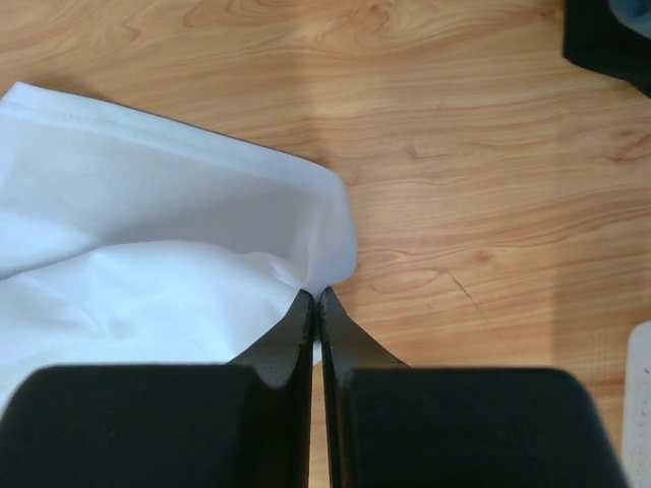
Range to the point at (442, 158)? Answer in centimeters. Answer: 23.4 cm
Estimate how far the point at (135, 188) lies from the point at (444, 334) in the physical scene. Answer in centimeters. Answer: 22.2 cm
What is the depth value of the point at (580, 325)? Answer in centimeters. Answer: 26.9 cm
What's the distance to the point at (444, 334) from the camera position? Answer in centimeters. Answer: 27.2 cm
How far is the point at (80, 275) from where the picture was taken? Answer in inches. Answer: 9.0 in
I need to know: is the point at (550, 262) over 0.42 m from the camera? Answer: no
